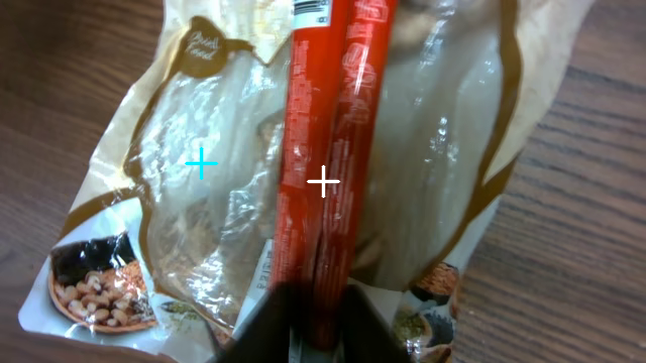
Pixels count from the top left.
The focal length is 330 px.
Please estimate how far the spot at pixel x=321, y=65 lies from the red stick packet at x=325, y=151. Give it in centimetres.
I'd say 2.1 centimeters.
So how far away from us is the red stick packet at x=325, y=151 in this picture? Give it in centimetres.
I'd estimate 7.9 centimeters.
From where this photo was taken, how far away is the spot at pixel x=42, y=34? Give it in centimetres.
Maybe 16.0 centimeters.
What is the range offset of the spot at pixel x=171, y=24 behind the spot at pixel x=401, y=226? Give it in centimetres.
3.5 centimeters farther.
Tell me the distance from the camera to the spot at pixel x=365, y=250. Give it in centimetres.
9.1 centimeters from the camera.
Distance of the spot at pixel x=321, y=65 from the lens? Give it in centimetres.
Approximately 7.8 centimeters.
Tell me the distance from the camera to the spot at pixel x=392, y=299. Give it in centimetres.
Its depth is about 8.9 centimeters.
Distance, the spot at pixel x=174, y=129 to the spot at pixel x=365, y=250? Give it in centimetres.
It comes to 7.8 centimeters.
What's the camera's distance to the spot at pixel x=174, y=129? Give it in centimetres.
Roughly 11.5 centimeters.
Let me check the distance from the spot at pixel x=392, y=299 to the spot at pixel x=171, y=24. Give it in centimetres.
Looks like 12.5 centimeters.
